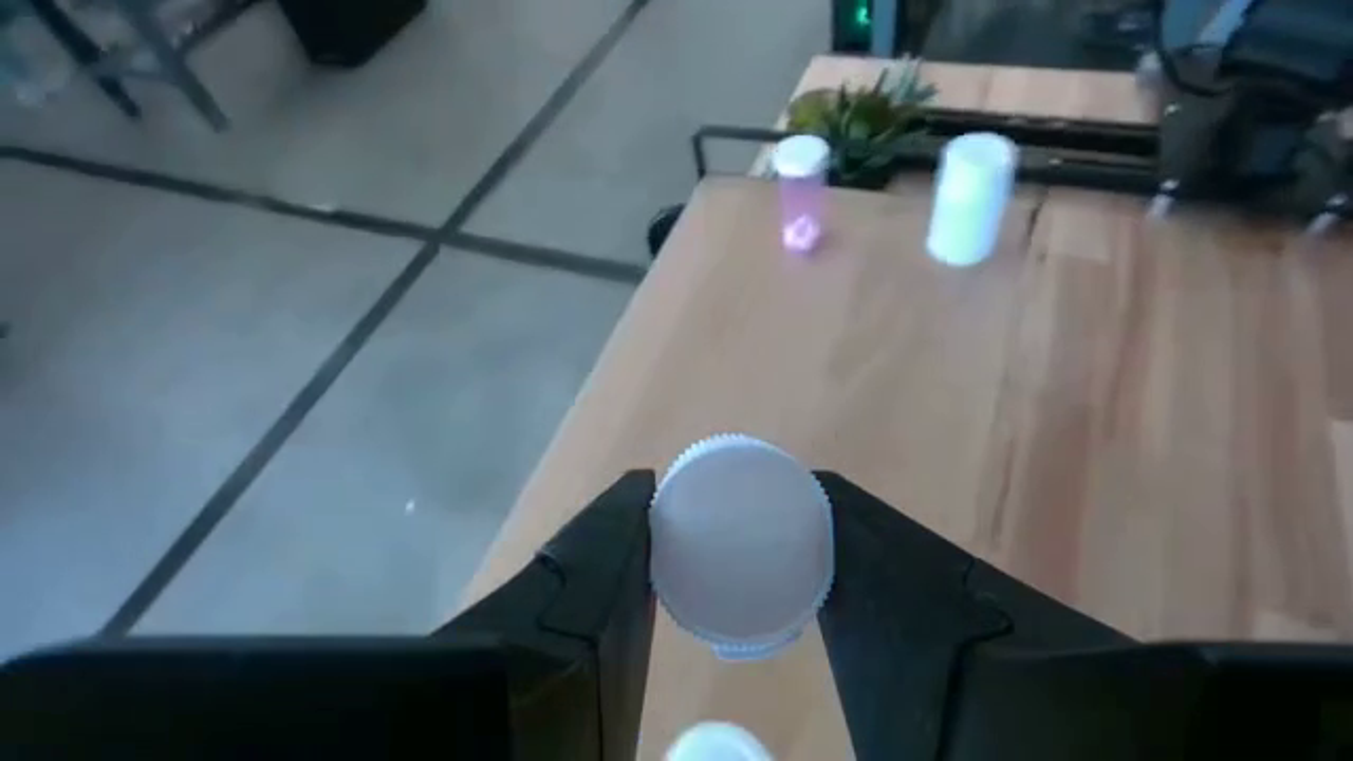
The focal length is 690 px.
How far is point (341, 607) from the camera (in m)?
1.41
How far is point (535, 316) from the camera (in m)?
1.82
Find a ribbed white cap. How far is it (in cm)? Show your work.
Pixel: (738, 552)
Endpoints: (742, 436), (742, 658)
Span in pixels = 658 - 436 = 222 px
Physical span: about 2.9 cm
Depth = focal length * physical span / span in pixels = 690 * 2.9 / 222 = 9.0 cm
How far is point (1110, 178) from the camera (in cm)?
57.4
